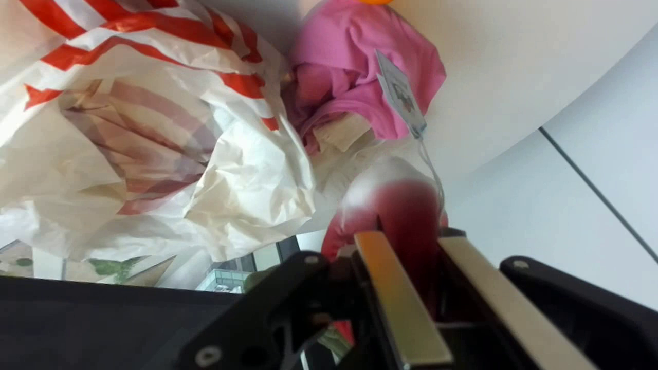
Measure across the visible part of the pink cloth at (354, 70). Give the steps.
Real span ≈ 17.4 cm
Edge pixels: (294, 81), (438, 55)
Span in pixels = √((438 − 294)² + (81 − 55)²) = 146 px
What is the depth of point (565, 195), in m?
0.77
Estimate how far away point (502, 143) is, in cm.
75.9
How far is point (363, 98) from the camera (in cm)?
42.9
